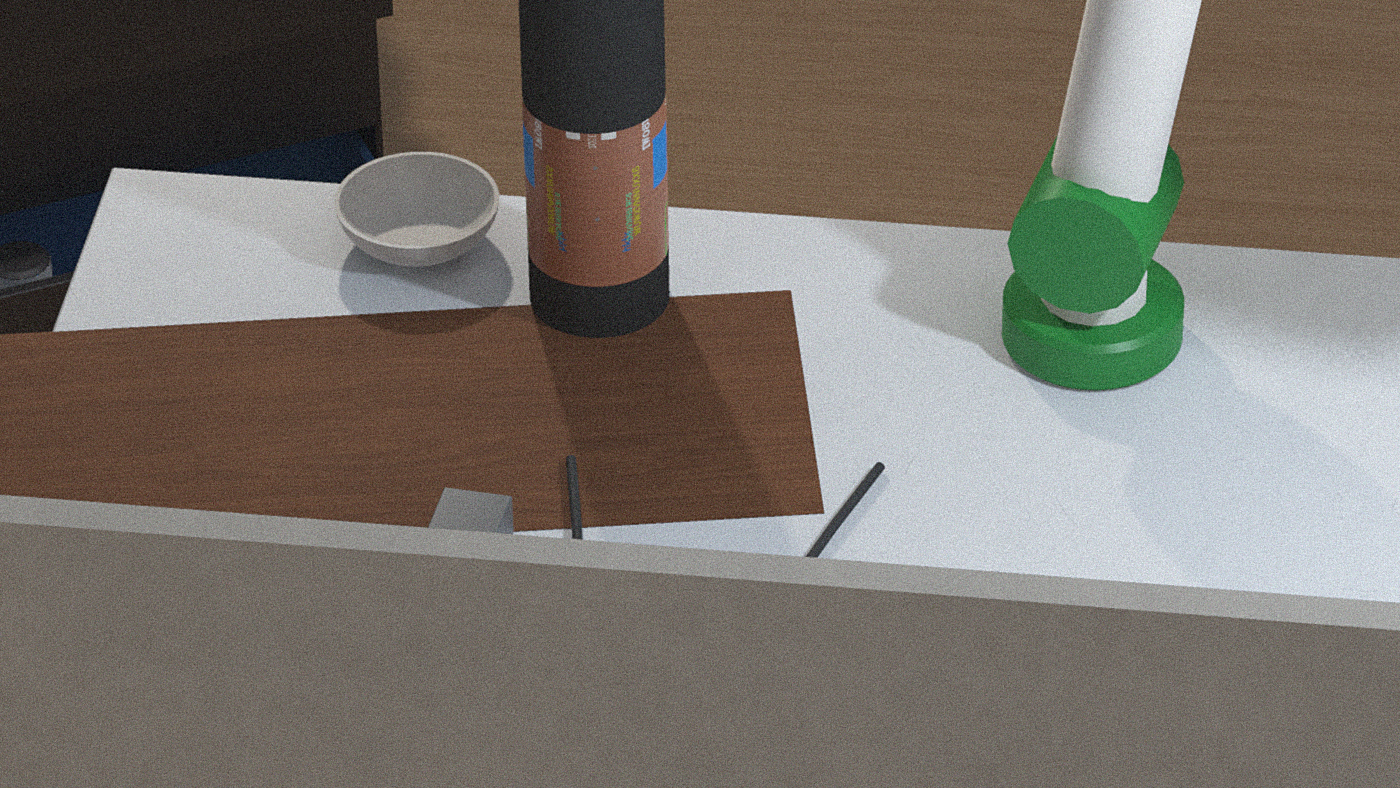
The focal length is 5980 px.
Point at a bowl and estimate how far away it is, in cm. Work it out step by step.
Position in the image: (417, 207)
Endpoints: (335, 209), (497, 209)
Apparent size = 497 - 335 = 162 px
Actual size ≈ 10.3 cm
Depth = focal length × actual size / apparent size = 5980 × 10.3 / 162 = 380.2 cm
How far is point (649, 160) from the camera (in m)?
3.650
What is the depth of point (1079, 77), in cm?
356.6
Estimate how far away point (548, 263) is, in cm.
369.3
